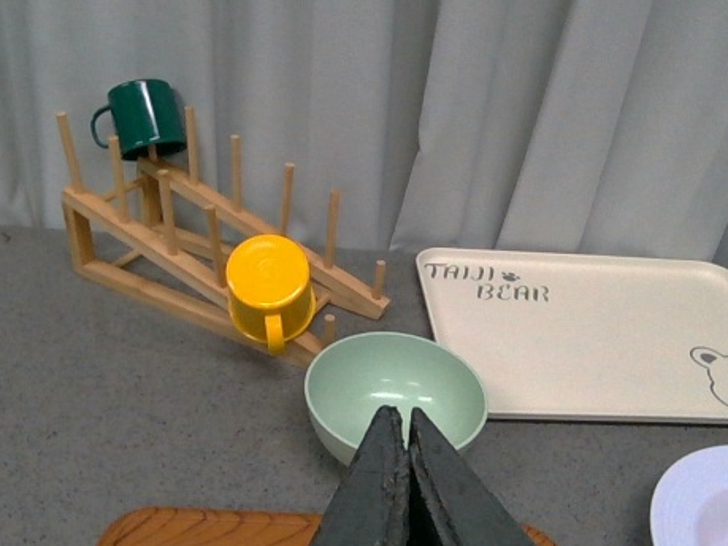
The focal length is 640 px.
How far off is the yellow mug located at [268, 288] from whoever took this picture (cm)?
49.1

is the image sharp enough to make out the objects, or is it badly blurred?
It's a bit soft and grainy, but the objects are easy to make out.

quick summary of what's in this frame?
A gripper points at a grey surface holding a slanted wooden peg rack with a green and a yellow mug, a pale green bowl, a cream tray with bear artwork, part of a white round dish and a brown wooden item, with a grey curtain behind.

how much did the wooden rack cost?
Can't tell, the photo doesn't show its price.

